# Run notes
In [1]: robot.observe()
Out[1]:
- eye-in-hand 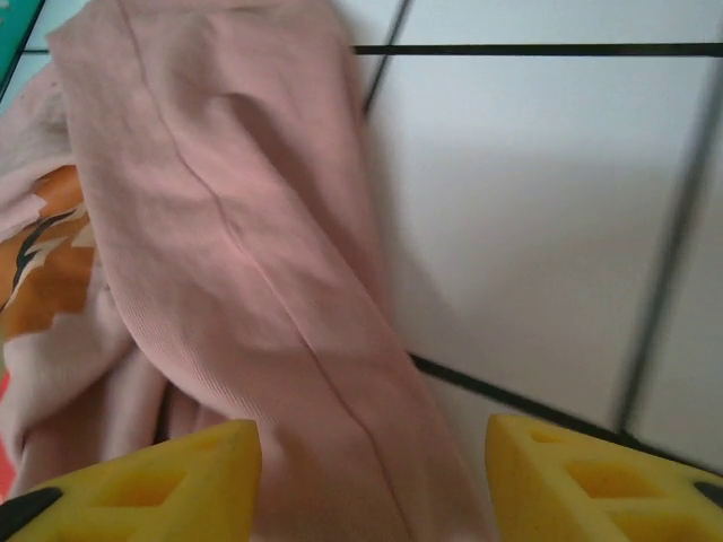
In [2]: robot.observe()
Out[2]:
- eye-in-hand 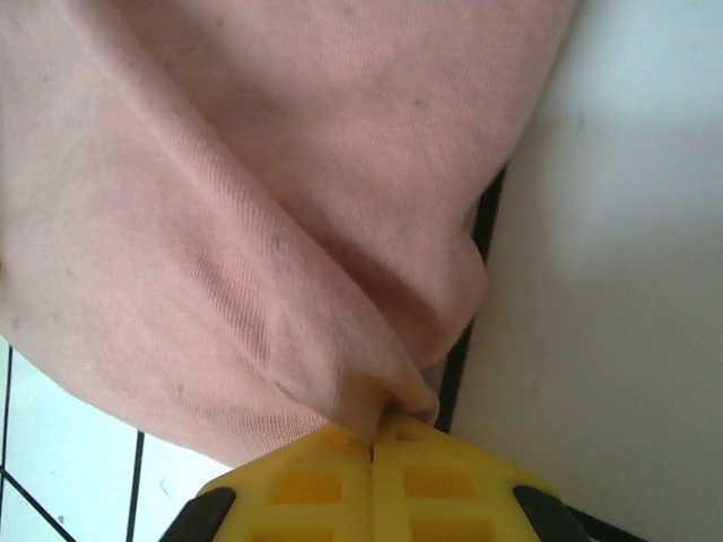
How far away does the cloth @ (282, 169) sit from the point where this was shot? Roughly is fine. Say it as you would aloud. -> four inches
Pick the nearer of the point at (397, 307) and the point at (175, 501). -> the point at (397, 307)
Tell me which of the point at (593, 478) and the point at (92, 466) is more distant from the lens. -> the point at (92, 466)
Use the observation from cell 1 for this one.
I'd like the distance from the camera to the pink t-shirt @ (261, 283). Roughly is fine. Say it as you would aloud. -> five inches
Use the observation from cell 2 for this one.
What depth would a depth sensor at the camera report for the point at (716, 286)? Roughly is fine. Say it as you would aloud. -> three inches
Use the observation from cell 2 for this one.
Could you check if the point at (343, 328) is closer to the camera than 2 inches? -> nope
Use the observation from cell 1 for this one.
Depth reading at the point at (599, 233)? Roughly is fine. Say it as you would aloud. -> four inches
